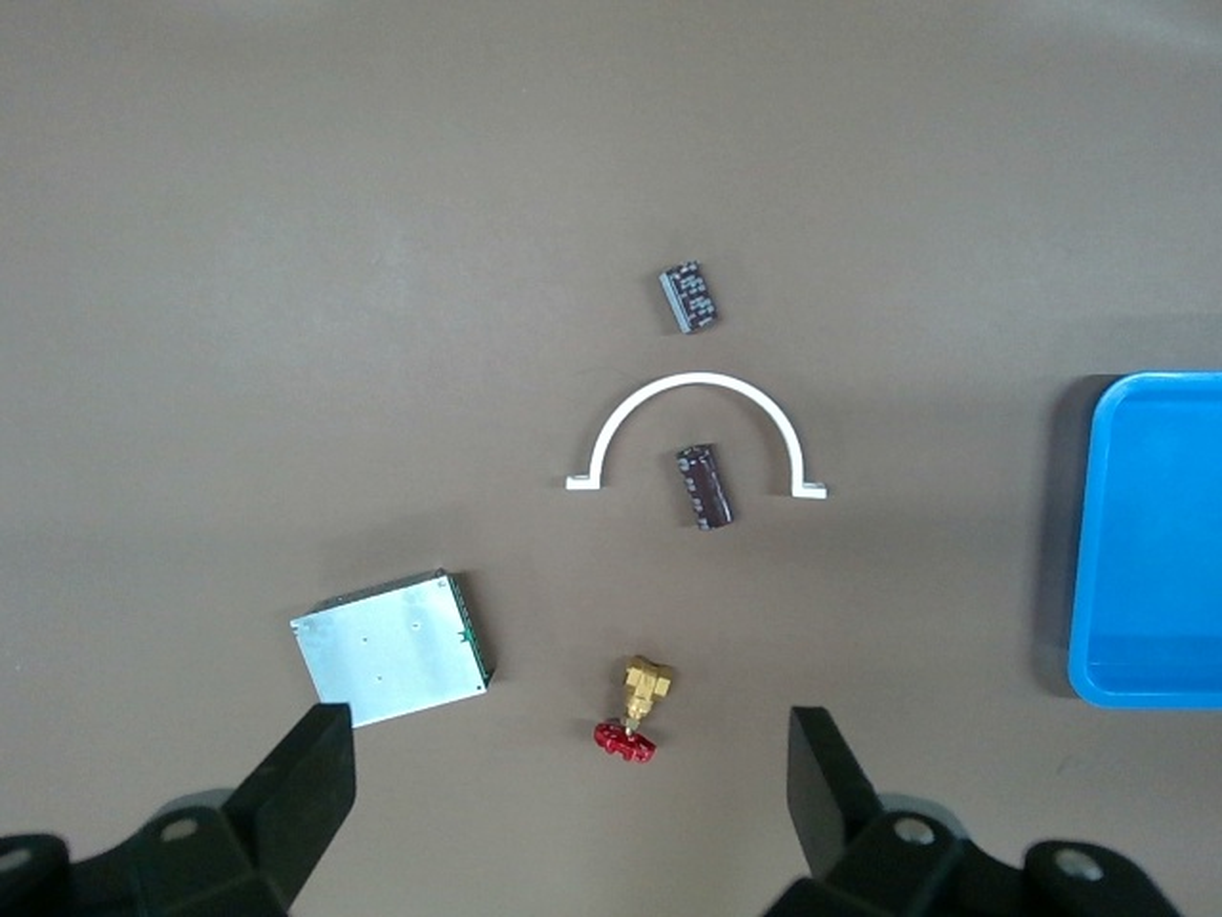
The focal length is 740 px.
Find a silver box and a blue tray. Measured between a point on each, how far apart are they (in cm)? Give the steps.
Silver box: at (392, 650), depth ≈ 57.2 cm
Blue tray: at (1148, 597), depth ≈ 59.5 cm
Gap across the image ≈ 60.7 cm
Depth gap = 59.5 - 57.2 = 2.3 cm
Total distance = sqrt(gap across the image^2 + depth gap^2) = sqrt(60.7^2 + 2.3^2) = 60.7 cm
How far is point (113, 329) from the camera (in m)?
0.57
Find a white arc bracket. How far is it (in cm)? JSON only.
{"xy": [804, 488], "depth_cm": 56.1}
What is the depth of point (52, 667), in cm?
61.6
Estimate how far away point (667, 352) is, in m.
0.57
